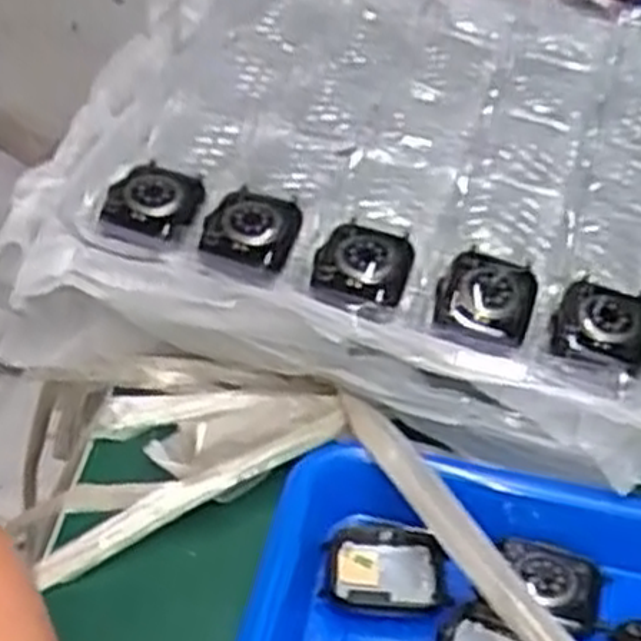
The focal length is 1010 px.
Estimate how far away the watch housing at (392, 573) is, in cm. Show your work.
Edge pixels: (327, 567), (443, 568)
Real span ≈ 4.4 cm
Span in pixels = sqrt((443 - 327)^2 + (568 - 567)^2) = 116 px
Distance = focal length * real span / span in pixels = 1010 * 4.4 / 116 = 38.3 cm
